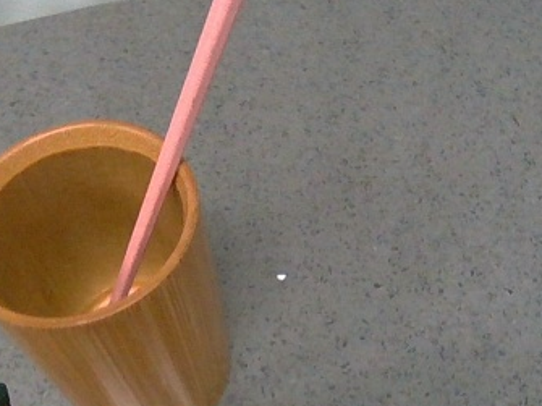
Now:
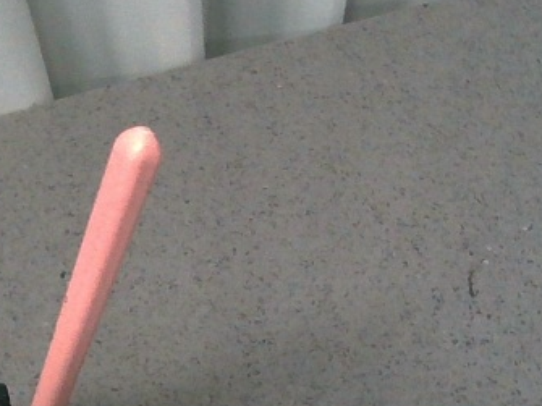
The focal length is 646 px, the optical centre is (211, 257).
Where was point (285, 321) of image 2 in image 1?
[382, 168]
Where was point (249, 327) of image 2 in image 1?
[350, 171]
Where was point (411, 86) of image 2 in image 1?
out of view
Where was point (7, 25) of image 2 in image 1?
out of view
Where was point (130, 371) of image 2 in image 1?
[242, 196]
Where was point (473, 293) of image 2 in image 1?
out of view
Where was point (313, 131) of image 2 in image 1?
[428, 17]
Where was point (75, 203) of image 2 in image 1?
hidden
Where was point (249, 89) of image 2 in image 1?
out of view
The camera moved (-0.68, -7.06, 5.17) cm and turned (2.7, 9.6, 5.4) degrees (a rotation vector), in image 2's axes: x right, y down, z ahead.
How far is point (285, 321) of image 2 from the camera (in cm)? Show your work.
Same point in image 1: (382, 168)
Lens distortion: small
Without the rotation = (382, 168) rotated by (-2.7, -9.6, -5.4) degrees = (262, 191)
Shift in y = 191 - 321 = -130 px
Pixels from centre = 191 - 257 = -66 px
Depth = (focal length · move down - pixels from centre · move ahead) / shift = (646 · (-7.06) - (-66) · 5.17) / (-130) = (-4560.76 - (-341.22)) / (-130) = -4219.54 / (-130) = 32.5 cm
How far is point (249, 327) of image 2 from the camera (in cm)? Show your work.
Same point in image 1: (350, 171)
Lens distortion: small
Without the rotation = (350, 171) rotated by (-2.7, -9.6, -5.4) degrees = (232, 196)
Shift in y = 196 - 327 = -131 px
Pixels from centre = 196 - 257 = -61 px
Depth = (focal length · move down - pixels from centre · move ahead) / shift = (646 · (-7.06) - (-61) · 5.17) / (-131) = (-4560.76 - (-315.37)) / (-131) = -4245.39 / (-131) = 32.4 cm
